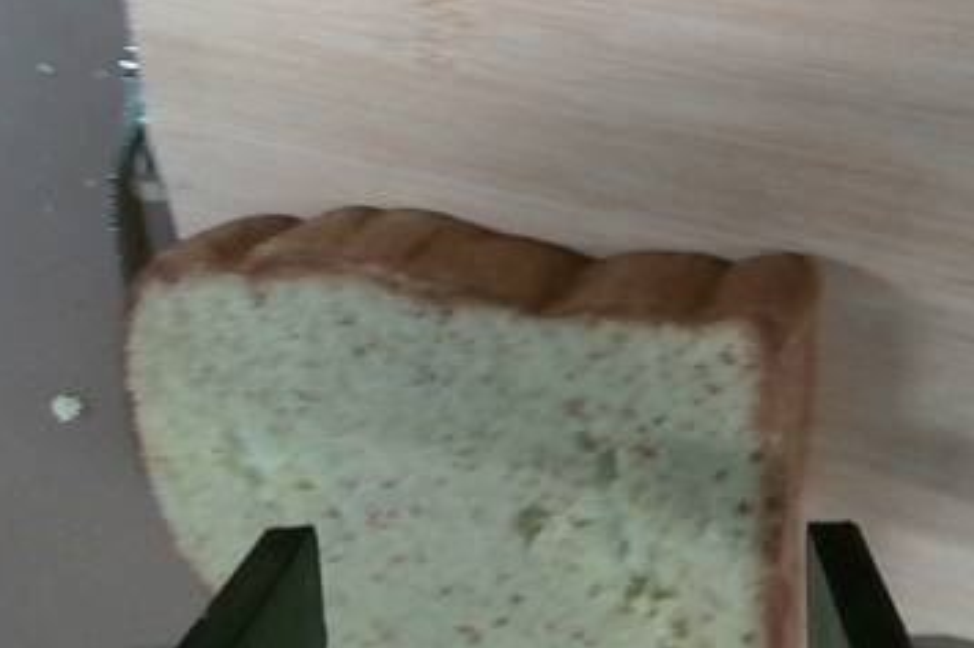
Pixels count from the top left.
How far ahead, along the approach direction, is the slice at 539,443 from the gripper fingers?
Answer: 0.027m
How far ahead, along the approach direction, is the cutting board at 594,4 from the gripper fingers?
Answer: 0.018m
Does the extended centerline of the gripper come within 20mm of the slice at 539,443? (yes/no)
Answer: yes
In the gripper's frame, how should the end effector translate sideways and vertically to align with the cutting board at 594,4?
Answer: 0.004m right, then 0.085m up
